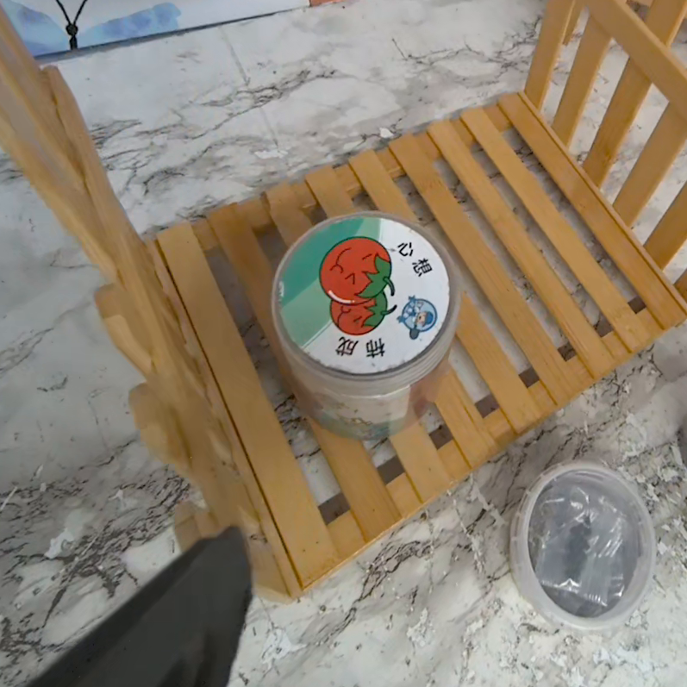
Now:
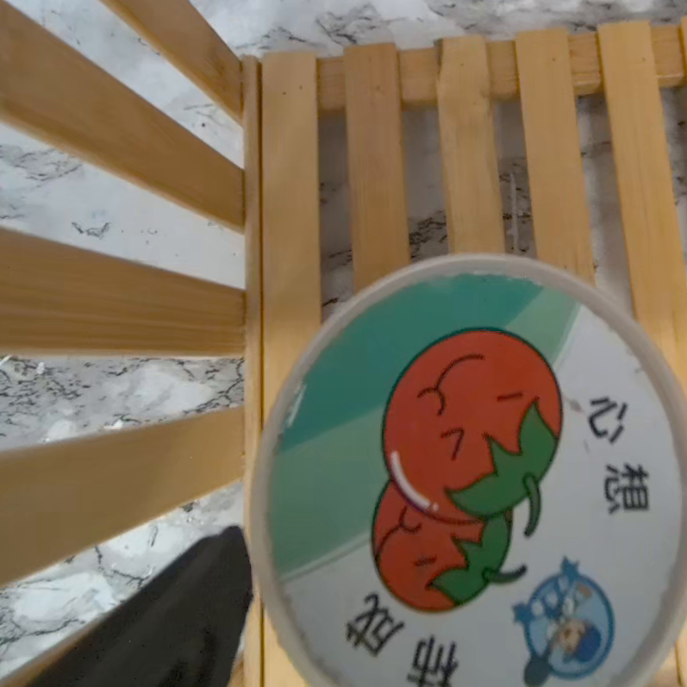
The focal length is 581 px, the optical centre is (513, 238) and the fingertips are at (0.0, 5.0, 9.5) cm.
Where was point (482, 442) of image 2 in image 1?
[362, 274]
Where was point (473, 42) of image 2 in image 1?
[283, 187]
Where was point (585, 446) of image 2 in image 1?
[401, 260]
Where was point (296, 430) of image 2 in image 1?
[286, 298]
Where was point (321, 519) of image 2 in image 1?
[309, 322]
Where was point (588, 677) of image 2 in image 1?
[433, 327]
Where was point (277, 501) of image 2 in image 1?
[287, 323]
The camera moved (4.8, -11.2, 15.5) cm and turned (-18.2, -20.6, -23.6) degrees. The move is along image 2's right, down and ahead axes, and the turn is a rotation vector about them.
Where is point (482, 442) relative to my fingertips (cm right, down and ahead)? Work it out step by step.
Same point in image 1: (362, 274)
Lens distortion: small
With the camera's turn undone = (362, 274) rotated by (18.2, 20.6, 23.6) degrees = (606, 69)
Shift in y = 69 - 442 = -373 px
Pixels from centre = 69 - 238 = -169 px
Depth = (focal length * move down - pixels from centre * move ahead) / shift = (581 * (-11.2) - (-169) * 15.5) / (-373) = (-6507.2 - (-2619.5)) / (-373) = -3887.7 / (-373) = 10.4 cm
Right of the camera: about -0.6 cm
Down from the camera: about 3.4 cm
Offset = (right, down, depth) - fingertips = (-0.6, 3.4, 10.4) - (0.0, 5.0, 9.5) = (-0.6, -1.6, 0.9) cm
Between the fingers? no
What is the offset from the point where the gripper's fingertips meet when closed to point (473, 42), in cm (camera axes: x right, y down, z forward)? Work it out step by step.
Same point in image 1: (283, 187)
Lens distortion: small
With the camera's turn undone = (283, 187) rotated by (18.2, 20.6, 23.6) degrees = (567, -49)
Shift in x = 567 - 473 = 94 px
Pixels from centre = 567 - 513 = 54 px
Depth = (focal length * move right - pixels from centre * move ahead) / shift = (581 * 4.8 - 54 * 15.5) / 94 = (2788.8 - 837) / 94 = 1951.8 / 94 = 20.8 cm
Right of the camera: about -1.4 cm
Down from the camera: about -6.5 cm
Offset = (right, down, depth) - fingertips = (-1.4, -6.5, 20.8) - (0.0, 5.0, 9.5) = (-1.4, -11.5, 11.3) cm
Between the fingers? no
